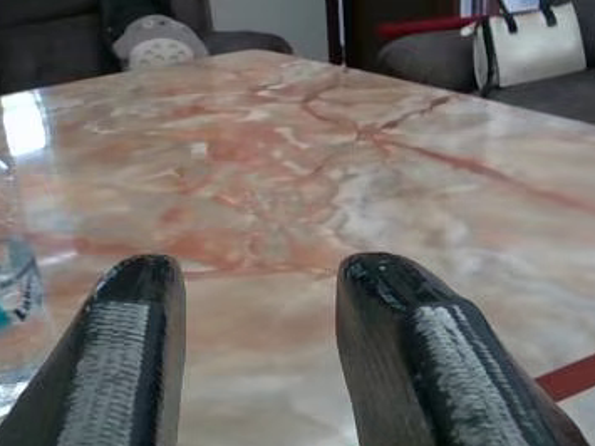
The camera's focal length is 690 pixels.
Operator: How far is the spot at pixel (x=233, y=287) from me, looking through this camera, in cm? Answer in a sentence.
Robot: Looking through the camera, the spot at pixel (x=233, y=287) is about 35.6 cm away.
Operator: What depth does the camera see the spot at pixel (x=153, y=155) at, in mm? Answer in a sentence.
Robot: The camera is separated from the spot at pixel (x=153, y=155) by 584 mm.
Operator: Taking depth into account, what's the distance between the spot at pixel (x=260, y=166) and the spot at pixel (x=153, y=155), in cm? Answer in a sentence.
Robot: The spot at pixel (x=260, y=166) and the spot at pixel (x=153, y=155) are 11.0 cm apart.
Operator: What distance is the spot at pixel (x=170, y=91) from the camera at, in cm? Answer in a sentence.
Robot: The camera sees the spot at pixel (x=170, y=91) at a depth of 81.6 cm.
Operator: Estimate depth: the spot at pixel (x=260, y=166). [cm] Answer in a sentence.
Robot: The camera is separated from the spot at pixel (x=260, y=166) by 53.3 cm.
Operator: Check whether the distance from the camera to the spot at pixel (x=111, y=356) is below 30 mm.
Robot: No
